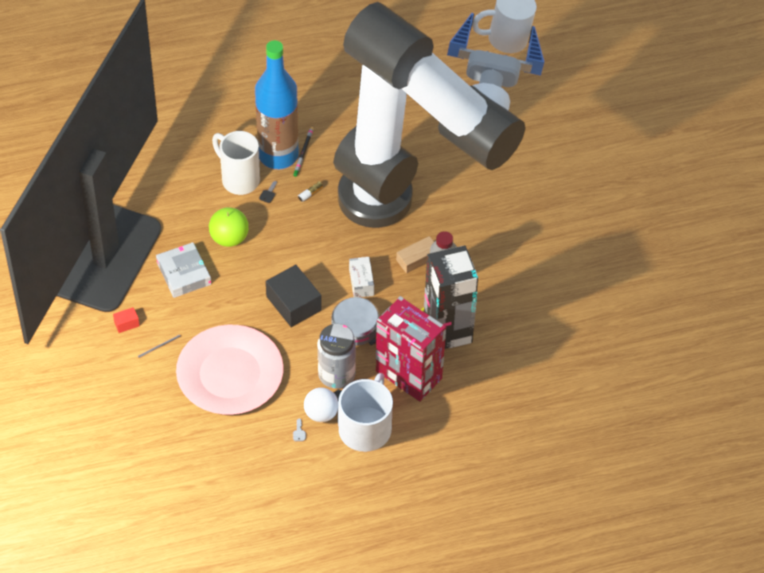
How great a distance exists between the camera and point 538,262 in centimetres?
397.7

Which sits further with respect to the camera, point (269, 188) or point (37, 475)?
point (269, 188)

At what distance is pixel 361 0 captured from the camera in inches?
170.70

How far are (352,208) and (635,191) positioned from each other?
530mm

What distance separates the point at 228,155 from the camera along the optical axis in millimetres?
4053

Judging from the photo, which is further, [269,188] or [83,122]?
[269,188]

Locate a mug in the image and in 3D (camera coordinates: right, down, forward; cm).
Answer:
(365, 414), at (-2.8, 22.0, 378.2)

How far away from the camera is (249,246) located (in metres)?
3.988

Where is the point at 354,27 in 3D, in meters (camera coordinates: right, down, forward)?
(-0.046, -0.436, 3.703)

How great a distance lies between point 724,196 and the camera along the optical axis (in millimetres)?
4070

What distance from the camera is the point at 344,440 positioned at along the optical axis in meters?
3.744

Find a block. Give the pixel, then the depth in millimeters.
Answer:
(126, 320), 3857 millimeters

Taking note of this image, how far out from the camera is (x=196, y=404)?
12.380 ft

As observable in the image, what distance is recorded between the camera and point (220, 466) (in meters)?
3.722

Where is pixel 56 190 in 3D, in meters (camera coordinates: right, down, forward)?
(-0.542, -0.159, 3.654)

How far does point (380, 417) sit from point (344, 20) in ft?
3.006

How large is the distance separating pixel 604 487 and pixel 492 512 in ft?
0.649

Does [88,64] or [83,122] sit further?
[88,64]

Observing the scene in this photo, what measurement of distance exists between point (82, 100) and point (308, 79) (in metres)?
0.679
